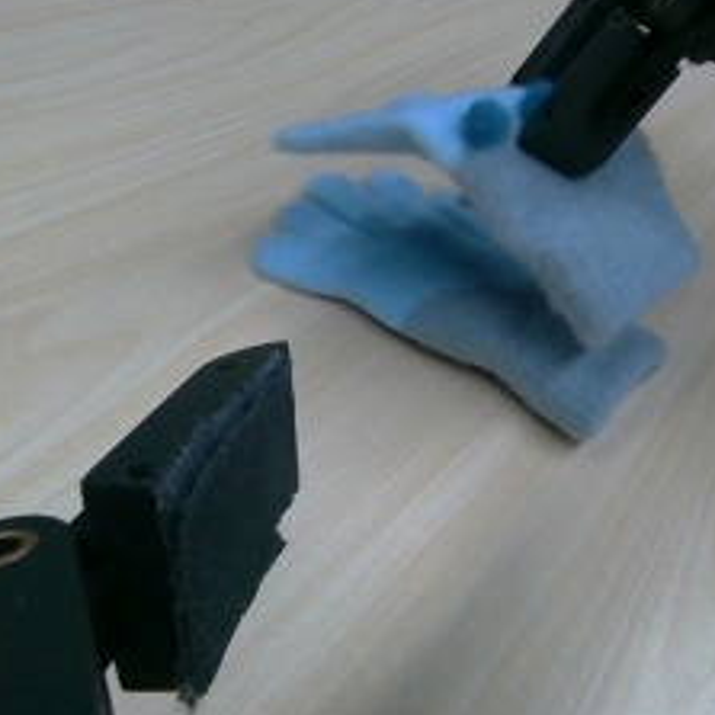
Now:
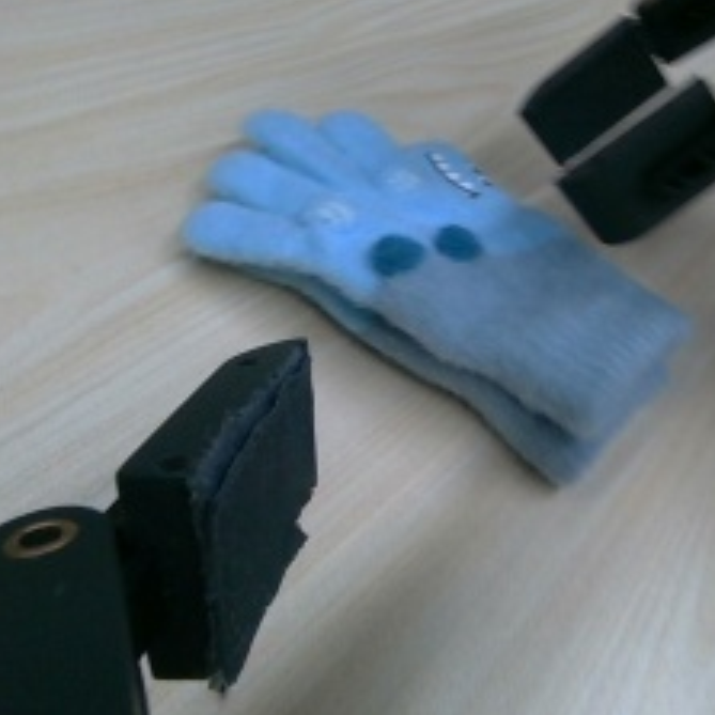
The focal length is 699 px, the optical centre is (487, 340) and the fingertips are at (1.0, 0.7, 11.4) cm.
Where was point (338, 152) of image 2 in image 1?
[374, 198]
